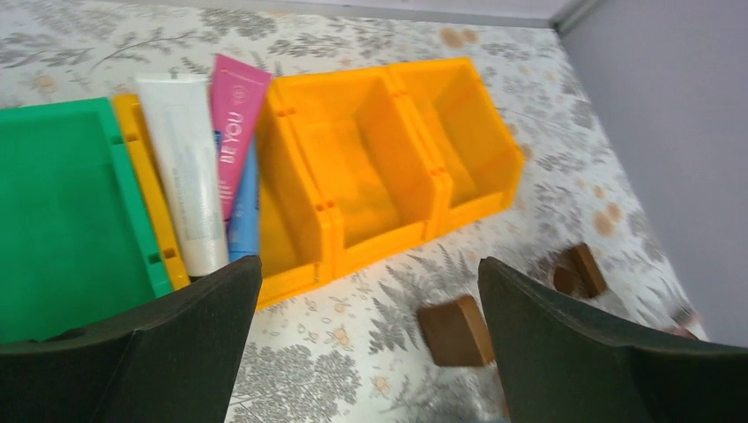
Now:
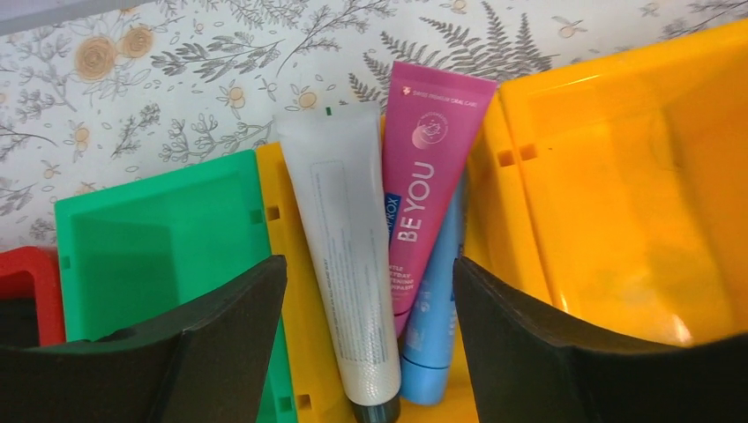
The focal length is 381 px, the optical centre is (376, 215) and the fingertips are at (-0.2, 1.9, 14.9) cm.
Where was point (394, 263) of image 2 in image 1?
[220, 177]
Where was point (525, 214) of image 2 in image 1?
[297, 150]
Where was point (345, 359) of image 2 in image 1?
[190, 241]
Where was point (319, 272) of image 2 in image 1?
[168, 179]
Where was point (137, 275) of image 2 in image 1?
out of view
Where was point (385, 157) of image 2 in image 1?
[212, 107]
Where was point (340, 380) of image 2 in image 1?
[185, 257]
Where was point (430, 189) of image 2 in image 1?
[241, 128]
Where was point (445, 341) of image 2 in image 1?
[255, 234]
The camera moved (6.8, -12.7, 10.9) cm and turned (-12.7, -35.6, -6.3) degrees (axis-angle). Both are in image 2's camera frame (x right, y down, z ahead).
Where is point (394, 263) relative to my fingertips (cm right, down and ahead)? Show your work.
Match in image 1: (220, 177)
Lens distortion: small
Without the rotation = (220, 177) rotated by (12.7, 35.6, 6.3) degrees = (475, 86)
Parallax in y = 86 − 263 = -177 px
Pixels from centre = 86 − 215 = -129 px
Depth = (focal length × move down − pixels from centre × move ahead) ÷ parallax = (381 × (-12.7) − (-129) × 10.9) ÷ (-177) = (-4838.7 − (-1406.1)) ÷ (-177) = -3432.6 ÷ (-177) = 19.4 cm
Right of the camera = (x − centre x) × depth ÷ focal length = (394 − 376) × 19.4 ÷ 381 = 0.9 cm
Down from the camera = (y − centre y) × depth ÷ focal length = (263 − 215) × 19.4 ÷ 381 = 2.4 cm
Offset = (right, down, depth) − fingertips = (0.9, 2.4, 19.4) − (-0.2, 1.9, 14.9) = (1.1, 0.5, 4.5) cm
Between the fingers? no
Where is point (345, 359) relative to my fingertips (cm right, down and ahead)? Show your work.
Match in image 1: (190, 241)
Lens distortion: small
Without the rotation = (190, 241) rotated by (12.7, 35.6, 6.3) degrees = (443, 149)
Parallax in y = 149 − 359 = -210 px
Pixels from centre = 149 − 215 = -66 px
Depth = (focal length × move down − pixels from centre × move ahead) ÷ parallax = (381 × (-12.7) − (-66) × 10.9) ÷ (-210) = (-4838.7 − (-719.4)) ÷ (-210) = -4119.3 ÷ (-210) = 19.6 cm
Right of the camera = (x − centre x) × depth ÷ focal length = (345 − 376) × 19.6 ÷ 381 = -1.6 cm
Down from the camera = (y − centre y) × depth ÷ focal length = (359 − 215) × 19.6 ÷ 381 = 7.4 cm
Offset = (right, down, depth) − fingertips = (-1.6, 7.4, 19.6) − (-0.2, 1.9, 14.9) = (-1.4, 5.5, 4.7) cm
Between the fingers? no
